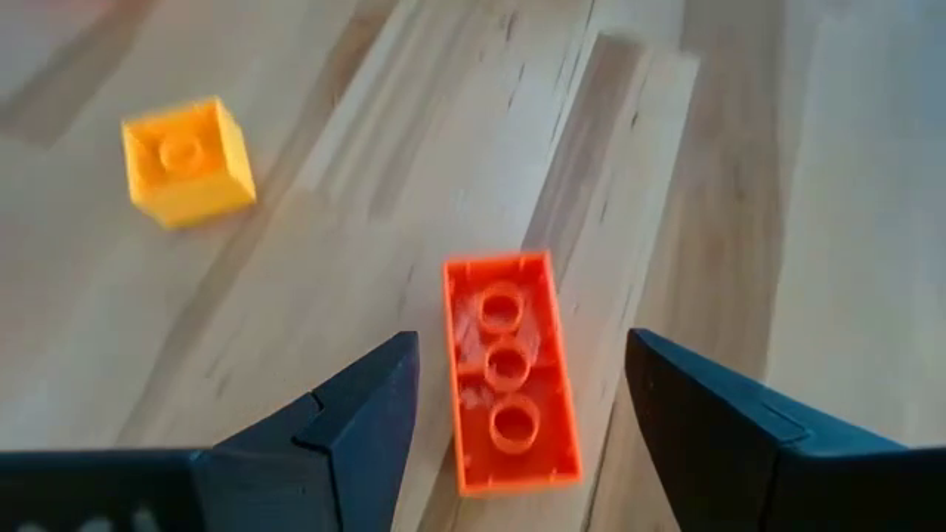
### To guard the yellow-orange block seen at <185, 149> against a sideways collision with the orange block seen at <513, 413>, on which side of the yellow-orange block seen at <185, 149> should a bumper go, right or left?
Right.

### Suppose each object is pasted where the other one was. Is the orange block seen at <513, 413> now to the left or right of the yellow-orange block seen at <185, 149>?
Left.

